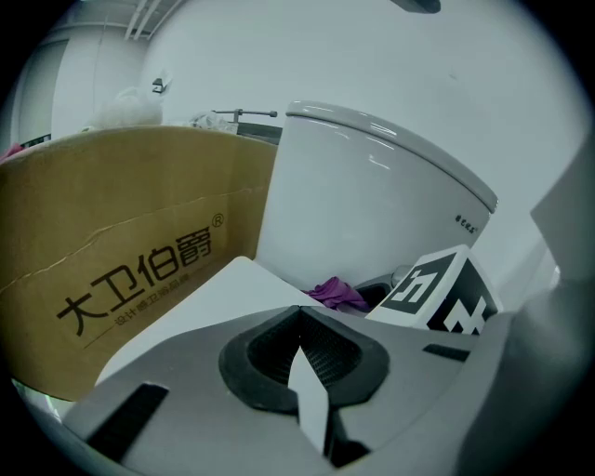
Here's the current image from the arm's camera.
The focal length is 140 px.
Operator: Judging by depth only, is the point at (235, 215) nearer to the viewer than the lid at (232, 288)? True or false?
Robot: false
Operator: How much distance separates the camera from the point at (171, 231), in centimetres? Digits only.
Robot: 20
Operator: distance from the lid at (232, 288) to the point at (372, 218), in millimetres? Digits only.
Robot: 241
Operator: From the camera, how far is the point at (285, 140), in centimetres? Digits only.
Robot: 19
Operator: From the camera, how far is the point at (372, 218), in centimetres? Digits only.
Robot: 18
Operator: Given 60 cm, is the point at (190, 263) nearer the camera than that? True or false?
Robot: true
